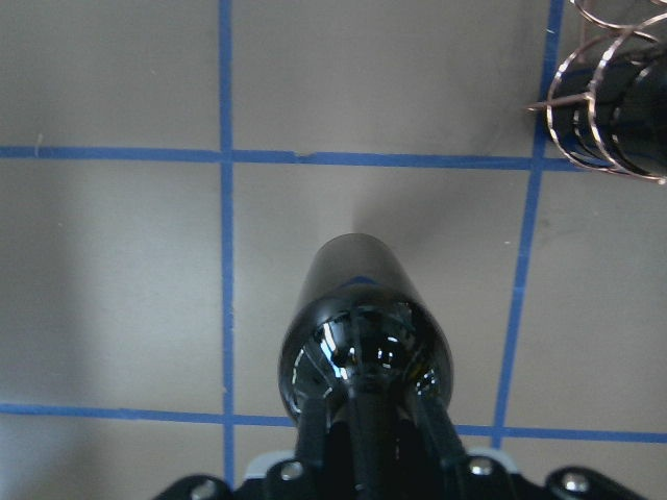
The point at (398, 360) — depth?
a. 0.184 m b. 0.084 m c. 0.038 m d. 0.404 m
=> a. 0.184 m
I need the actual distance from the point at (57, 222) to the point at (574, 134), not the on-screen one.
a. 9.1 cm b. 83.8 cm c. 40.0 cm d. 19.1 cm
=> c. 40.0 cm
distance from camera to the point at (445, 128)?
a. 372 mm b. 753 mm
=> a. 372 mm
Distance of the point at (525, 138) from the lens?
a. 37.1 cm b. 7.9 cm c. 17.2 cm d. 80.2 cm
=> a. 37.1 cm
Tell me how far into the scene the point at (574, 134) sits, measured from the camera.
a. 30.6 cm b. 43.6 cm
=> a. 30.6 cm
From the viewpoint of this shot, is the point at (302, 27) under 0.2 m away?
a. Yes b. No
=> b. No
